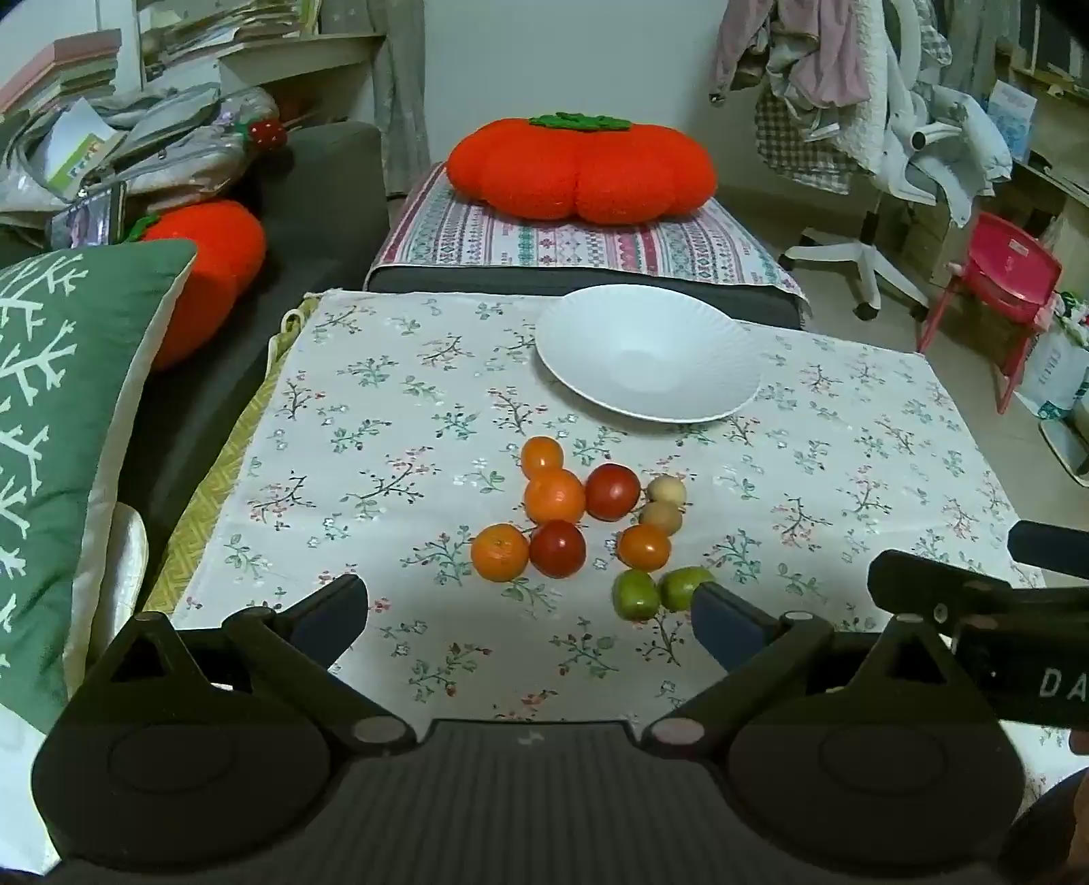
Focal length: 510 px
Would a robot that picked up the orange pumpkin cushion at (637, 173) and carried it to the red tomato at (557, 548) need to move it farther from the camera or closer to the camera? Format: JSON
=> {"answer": "closer"}
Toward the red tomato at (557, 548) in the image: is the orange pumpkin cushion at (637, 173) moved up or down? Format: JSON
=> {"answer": "down"}
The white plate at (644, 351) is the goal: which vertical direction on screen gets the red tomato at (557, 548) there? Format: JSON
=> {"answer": "up"}
